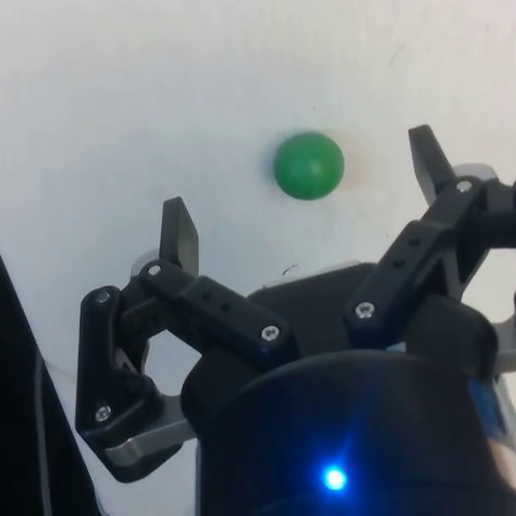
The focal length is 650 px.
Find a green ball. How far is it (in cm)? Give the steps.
Pixel: (309, 160)
Edges: (274, 166), (343, 166)
Span in pixels = 343 - 274 = 69 px
True span ≈ 4.2 cm
Depth = focal length · true span / span in pixels = 650 · 4.2 / 69 = 39.6 cm
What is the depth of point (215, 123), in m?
0.43
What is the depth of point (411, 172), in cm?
42.6
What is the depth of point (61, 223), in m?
0.50
